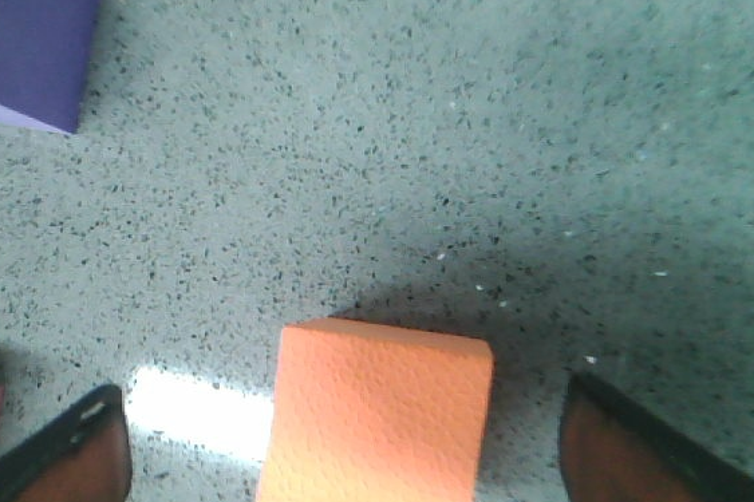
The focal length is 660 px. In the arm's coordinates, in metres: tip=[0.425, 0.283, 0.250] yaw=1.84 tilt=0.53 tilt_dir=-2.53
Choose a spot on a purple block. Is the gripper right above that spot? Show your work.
Purple block: pixel (6, 11)
Where the gripper would land: (405, 398)
Error right in the image ≈ -0.127 m
Error up in the image ≈ 0.127 m
Image right, in the arm's axes = (cos(yaw), sin(yaw)) = (cos(1.84), sin(1.84)) = (-0.266, 0.964)
Image up, in the arm's axes = (-sin(yaw), cos(yaw)) = (-0.964, -0.266)
Move = error right × image right + error up × image up = -0.127 × (-0.266, 0.964) + 0.127 × (-0.964, -0.266) = (-0.089, -0.156) m
Target = tip + move = (0.425, 0.283) + (-0.089, -0.156) = (0.336, 0.127) m
Distance to move = √((-0.089)² + (-0.156)²) = 0.180 m
Lined up (within 0.02 m)? 0.180 ≥ 0.02, so no
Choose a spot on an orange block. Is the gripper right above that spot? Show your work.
Orange block: pixel (368, 473)
Where the gripper would land: (405, 398)
Error right in the image ≈ -0.012 m
Error up in the image ≈ -0.020 m
Image right, in the arm's axes = (cos(yaw), sin(yaw)) = (cos(1.84), sin(1.84)) = (-0.266, 0.964)
Image up, in the arm's axes = (-sin(yaw), cos(yaw)) = (-0.964, -0.266)
Move = error right × image right + error up × image up = -0.012 × (-0.266, 0.964) + (-0.020) × (-0.964, -0.266) = (0.022, -0.006) m
Target = tip + move = (0.425, 0.283) + (0.022, -0.006) = (0.447, 0.277) m
Distance to move = √(0.022² + (-0.006)²) = 0.023 m
Lined up (within 0.02 m)? 0.023 ≥ 0.02, so no
